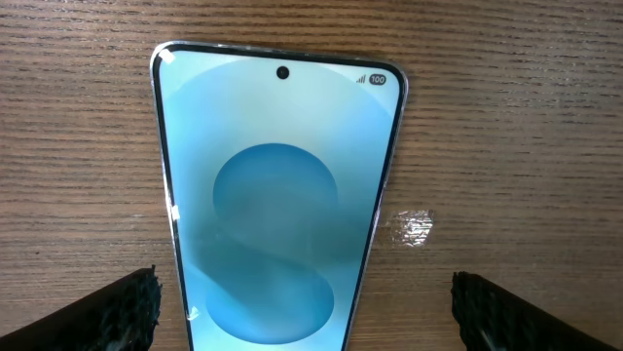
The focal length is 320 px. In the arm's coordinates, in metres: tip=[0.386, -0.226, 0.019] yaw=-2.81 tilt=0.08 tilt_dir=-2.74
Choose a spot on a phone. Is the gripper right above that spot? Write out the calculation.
Phone: at (279, 118)
Spot straight below the gripper: (305, 242)
Gap right in the image ≈ -0.007 m
Gap up in the image ≈ 0.046 m
Image right, in the arm's axes = (cos(yaw), sin(yaw)) = (cos(-2.81), sin(-2.81)) = (-0.946, -0.326)
Image up, in the arm's axes = (-sin(yaw), cos(yaw)) = (0.326, -0.946)
Move = gap right * image right + gap up * image up = -0.007 * (-0.946, -0.326) + 0.046 * (0.326, -0.946) = (0.022, -0.041) m
Target = tip + move = (0.386, -0.226) + (0.022, -0.041) = (0.408, -0.267) m
Length of the move = sqrt(0.022^2 + (-0.041)^2) = 0.047 m
Lined up (within 0.02 m)? 0.047 >= 0.02, so no
